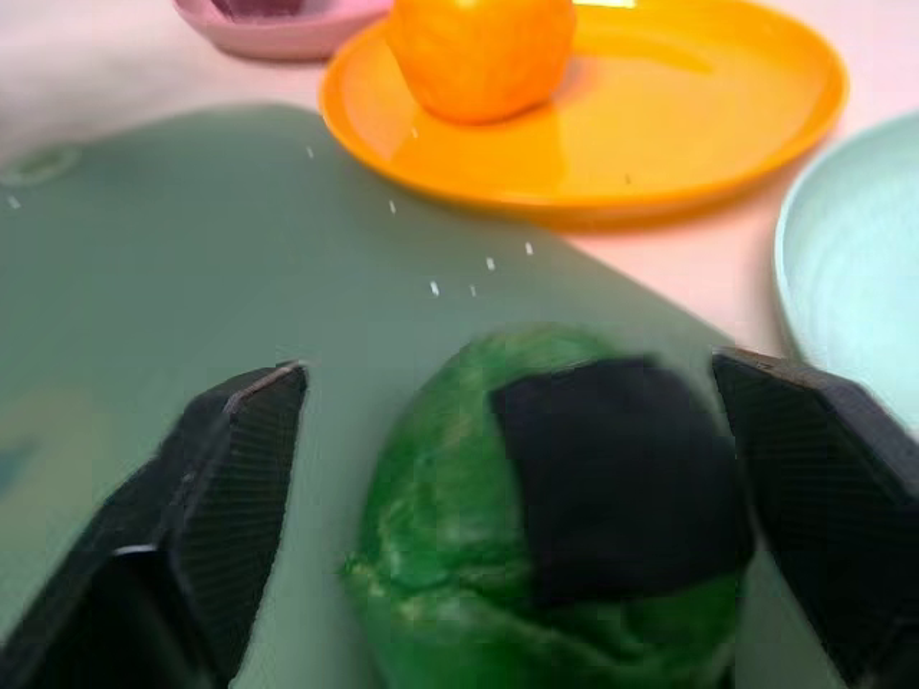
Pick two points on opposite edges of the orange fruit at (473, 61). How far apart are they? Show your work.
Actual size ≈ 6.4 cm
Opposite edges: (397, 61), (566, 61)
Size in the image = 566 - 397 = 169 px
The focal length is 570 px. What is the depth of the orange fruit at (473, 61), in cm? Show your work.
Depth = focal length · actual size / size in the image = 570 · 6.4 / 169 = 21.6 cm
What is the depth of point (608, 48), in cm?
26.0
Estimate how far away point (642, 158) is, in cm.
19.8
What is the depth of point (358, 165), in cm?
21.4
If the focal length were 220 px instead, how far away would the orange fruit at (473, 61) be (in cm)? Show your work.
Depth = focal length · actual size / size in the image = 220 · 6.4 / 169 = 8.3 cm
